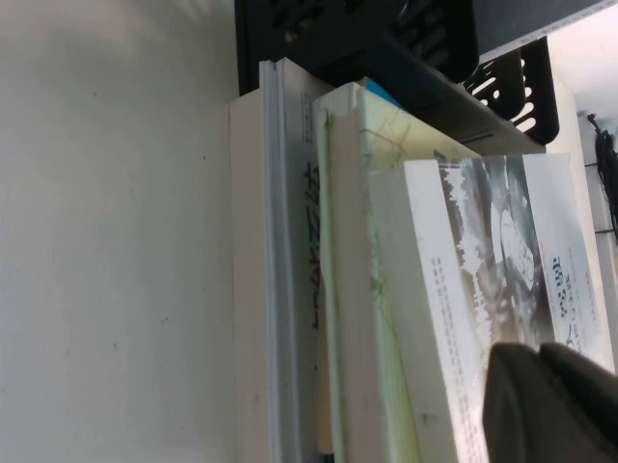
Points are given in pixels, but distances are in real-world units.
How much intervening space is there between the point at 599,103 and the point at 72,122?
0.896m

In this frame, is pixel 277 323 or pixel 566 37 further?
pixel 566 37

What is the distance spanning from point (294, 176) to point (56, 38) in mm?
118

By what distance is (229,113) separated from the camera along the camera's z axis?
320 millimetres

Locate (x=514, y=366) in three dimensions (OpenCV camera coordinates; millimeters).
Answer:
(36, 21, 101)

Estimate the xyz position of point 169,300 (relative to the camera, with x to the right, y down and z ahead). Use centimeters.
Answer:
(-6.3, 2.6, 27.0)

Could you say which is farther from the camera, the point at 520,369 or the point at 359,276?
the point at 359,276

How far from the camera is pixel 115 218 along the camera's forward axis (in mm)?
252

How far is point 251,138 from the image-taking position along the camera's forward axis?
1.021 ft

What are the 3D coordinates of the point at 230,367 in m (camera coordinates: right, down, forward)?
(-0.038, 0.062, 0.296)

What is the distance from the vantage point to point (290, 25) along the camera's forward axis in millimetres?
311

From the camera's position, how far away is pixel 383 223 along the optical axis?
241mm

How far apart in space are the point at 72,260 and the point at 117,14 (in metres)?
0.119

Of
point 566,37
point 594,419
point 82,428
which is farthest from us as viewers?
point 566,37

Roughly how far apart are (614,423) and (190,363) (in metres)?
0.217

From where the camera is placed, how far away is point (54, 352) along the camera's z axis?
0.223 m

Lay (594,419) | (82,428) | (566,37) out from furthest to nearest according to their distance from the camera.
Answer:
(566,37) → (82,428) → (594,419)

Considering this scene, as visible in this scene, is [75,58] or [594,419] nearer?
[594,419]

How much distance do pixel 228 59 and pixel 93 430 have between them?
0.204 meters

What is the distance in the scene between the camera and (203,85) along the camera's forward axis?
307 mm

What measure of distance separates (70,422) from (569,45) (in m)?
0.766

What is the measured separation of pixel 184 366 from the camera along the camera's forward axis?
0.273 meters

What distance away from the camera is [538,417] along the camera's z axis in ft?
0.276
